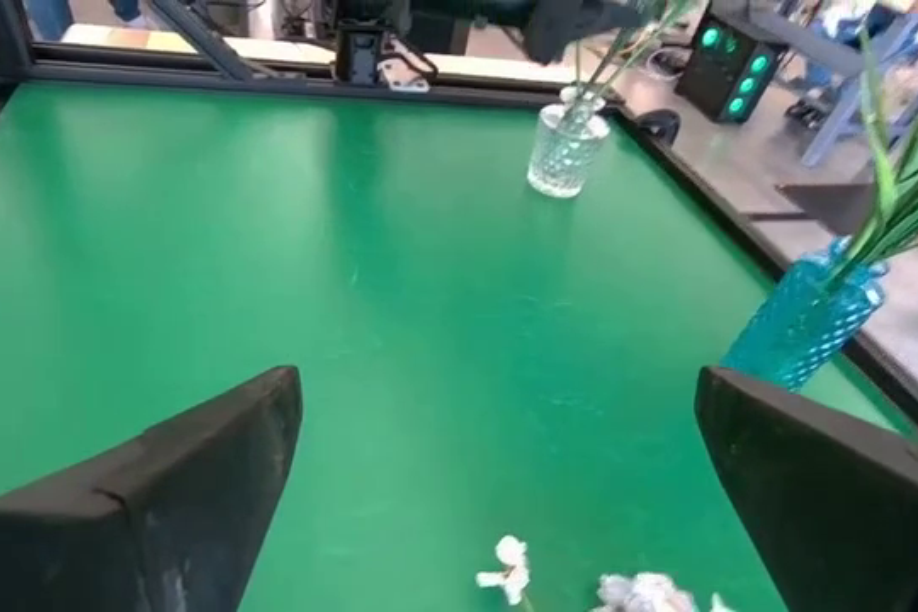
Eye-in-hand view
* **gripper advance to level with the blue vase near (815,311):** 23.4 cm.
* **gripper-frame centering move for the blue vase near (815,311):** 22.7 cm to the right; 7.5 cm down.
